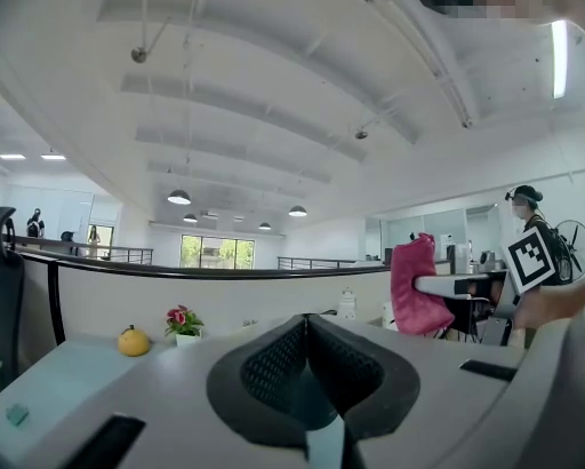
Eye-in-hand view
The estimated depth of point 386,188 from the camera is 12.4 feet.
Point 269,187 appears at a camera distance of 18.8 feet.
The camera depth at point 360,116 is 9.2 feet.
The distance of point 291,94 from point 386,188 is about 9.7 feet.
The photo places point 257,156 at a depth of 14.2 feet.
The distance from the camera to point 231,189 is 18.8 feet.
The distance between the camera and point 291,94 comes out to 8.1 feet.
